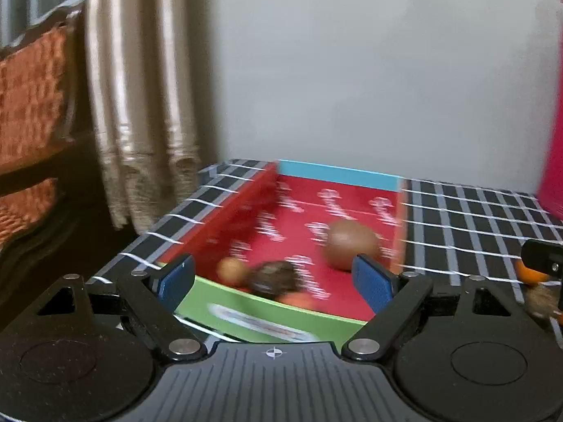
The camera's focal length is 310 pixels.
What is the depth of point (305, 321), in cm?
17.3
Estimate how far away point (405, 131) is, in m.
0.497
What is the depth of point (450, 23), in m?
0.394
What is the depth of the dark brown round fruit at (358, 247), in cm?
28.2
